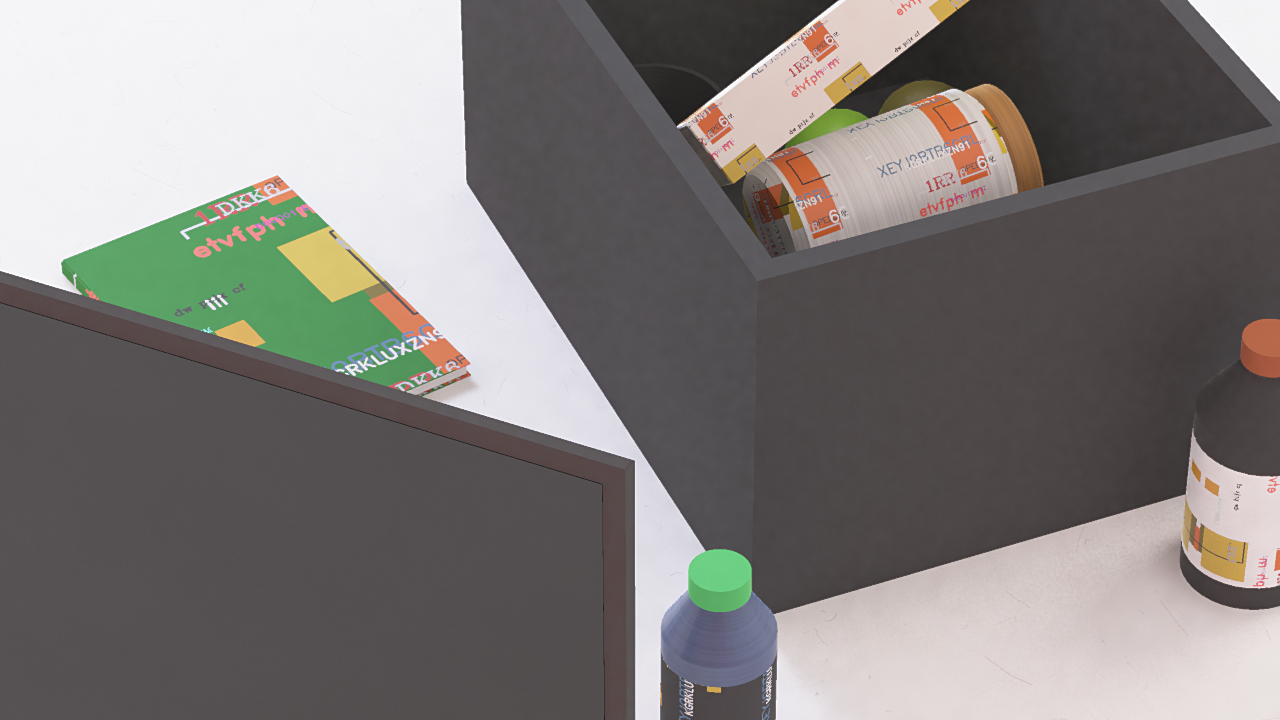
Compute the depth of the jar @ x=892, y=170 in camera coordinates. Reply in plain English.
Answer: The jar @ x=892, y=170 has a depth from the camera of 2.2m.
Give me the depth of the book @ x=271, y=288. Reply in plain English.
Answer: In camera coordinates, the book @ x=271, y=288 has a depth of 2.4m.
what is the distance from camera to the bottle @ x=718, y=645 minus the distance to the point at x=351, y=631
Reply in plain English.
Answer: Relative to the point at x=351, y=631, the bottle @ x=718, y=645 is further back by 0.4m.
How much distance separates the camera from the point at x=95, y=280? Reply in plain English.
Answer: The camera depth at the point at x=95, y=280 is 2.4m.
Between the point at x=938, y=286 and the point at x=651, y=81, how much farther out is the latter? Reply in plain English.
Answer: From the camera, the point at x=651, y=81 is more distant than the point at x=938, y=286 by 0.3m.
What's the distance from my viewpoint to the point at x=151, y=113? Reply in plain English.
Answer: Measured from the camera, the point at x=151, y=113 is 2.6m away.
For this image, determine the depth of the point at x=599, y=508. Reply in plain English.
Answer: In camera coordinates, the point at x=599, y=508 has a depth of 1.6m.
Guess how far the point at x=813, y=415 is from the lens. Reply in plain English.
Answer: Seen from the camera, the point at x=813, y=415 lies at a depth of 2.2m.
